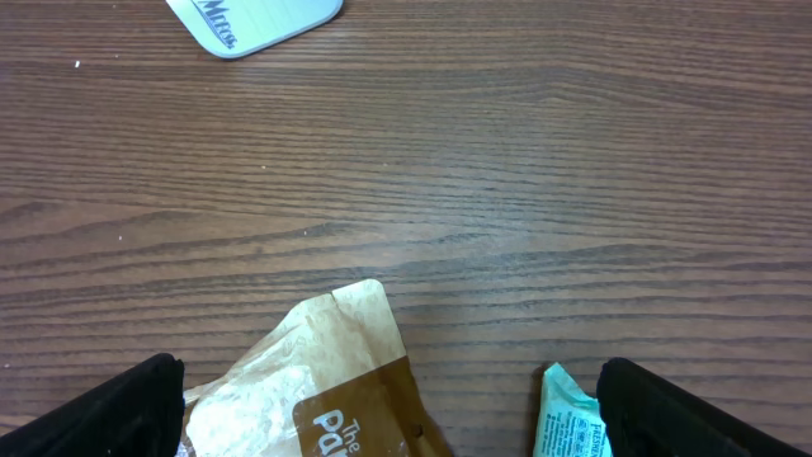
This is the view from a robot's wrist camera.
Q: What distance along the pointing axis separates the jaws from the brown bag at column 329, row 380?
A: 2.9 inches
B: 1.2 inches
C: 0.8 inches
D: 1.9 inches
A: A
Q: How far ahead of the fingertips is the teal packet at column 566, row 419, measured along the gripper's pointing direction?
A: 2.2 inches
B: 1.1 inches
A: A
Q: Please state the horizontal and vertical adjustment that aligns the gripper's axis with the teal packet at column 566, row 419.
A: 2.8 inches right, 3.2 inches down
B: 2.8 inches left, 3.2 inches down
C: 2.8 inches left, 3.2 inches up
D: 2.8 inches right, 3.2 inches up
A: A
Q: Camera view: the brown bag at column 329, row 380 left or right of the gripper?
A: right
B: left
A: B
Q: Looking at the wrist camera feed, what's the up/down separation between the brown bag at column 329, row 380 and the gripper's pointing line?
A: 3.0 inches down
B: 3.0 inches up
A: A
